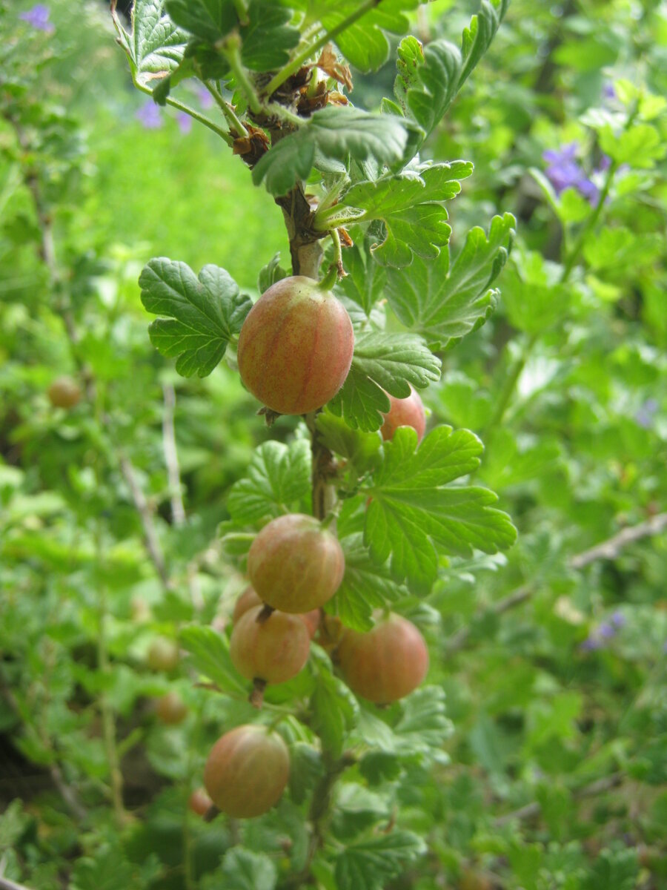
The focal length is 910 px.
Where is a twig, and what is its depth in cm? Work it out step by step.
Position in the image: (173, 455)
Opposite edges: (165, 383), (178, 524)
Apparent size = sqrt((178 - 165)**2 + (524 - 383)**2) = 142 px
Real size ~ 5.0 cm
Distance from the camera = focal length * real size / apparent size = 910 * 5.0 / 142 = 32.0 cm
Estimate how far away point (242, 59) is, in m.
0.120
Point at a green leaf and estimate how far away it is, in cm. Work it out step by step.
Position in the image: (431, 504)
Opposite edges: (421, 592), (440, 426)
Apparent size = sqrt((440 - 421)**2 + (592 - 426)**2) = 167 px
Real size ~ 2.7 cm
Distance from the camera = focal length * real size / apparent size = 910 * 2.7 / 167 = 14.7 cm
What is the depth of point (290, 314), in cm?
12.8
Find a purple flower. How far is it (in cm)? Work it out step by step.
Position in the image: (568, 172)
Opposite edges: (548, 150), (594, 202)
Apparent size = sqrt((594 - 548)**2 + (202 - 150)**2) = 69 px
Real size ~ 2.1 cm
Distance from the camera = focal length * real size / apparent size = 910 * 2.1 / 69 = 27.7 cm
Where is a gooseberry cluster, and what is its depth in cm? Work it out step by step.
Position in the image: (295, 561)
Opposite edges: (264, 810), (317, 285)
Apparent size = sqrt((317 - 264)**2 + (810 - 285)**2) = 528 px
Real size ~ 8.4 cm
Distance from the camera = focal length * real size / apparent size = 910 * 8.4 / 528 = 14.5 cm
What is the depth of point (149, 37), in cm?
14.0
